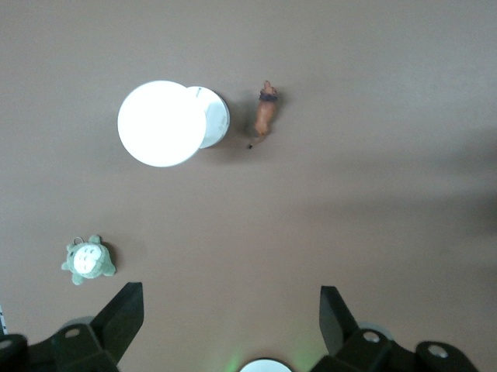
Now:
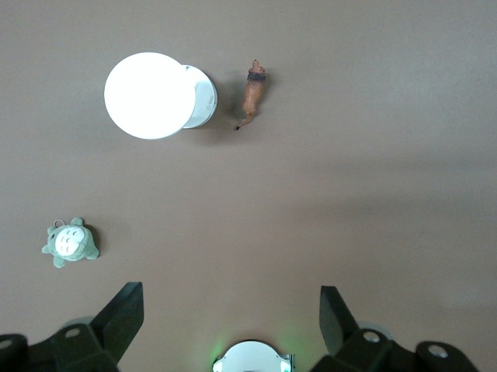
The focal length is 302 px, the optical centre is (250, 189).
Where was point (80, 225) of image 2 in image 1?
[97, 242]
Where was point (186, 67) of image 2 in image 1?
[198, 90]
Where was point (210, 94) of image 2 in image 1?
[223, 115]
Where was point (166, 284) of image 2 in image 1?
[181, 300]
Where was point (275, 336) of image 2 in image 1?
[290, 355]
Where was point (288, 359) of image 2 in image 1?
out of view
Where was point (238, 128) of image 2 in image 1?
[250, 147]
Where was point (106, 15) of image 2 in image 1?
[122, 40]
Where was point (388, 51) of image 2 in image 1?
[403, 67]
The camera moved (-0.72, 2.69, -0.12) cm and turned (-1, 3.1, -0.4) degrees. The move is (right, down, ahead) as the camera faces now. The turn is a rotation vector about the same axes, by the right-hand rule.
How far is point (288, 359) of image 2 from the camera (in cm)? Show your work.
Match in image 1: out of view, so can't triangulate
Estimated depth ≈ 72.5 cm
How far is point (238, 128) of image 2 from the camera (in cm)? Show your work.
Match in image 1: (250, 147)
Lens distortion: small
Corrected for the turn = (250, 147) rotated by (1, -3.1, 0.4) degrees = (234, 141)
Disparity in y = 141 - 128 = 13 px
Pixels from centre = 141 - 189 = -48 px
Depth = (focal length × move down - pixels from centre × move ahead) / disparity = (302 × 2.69 - (-48) × (-0.12)) / 13 = (812.38 - 5.76) / 13 = 806.62 / 13 = 62.0 cm
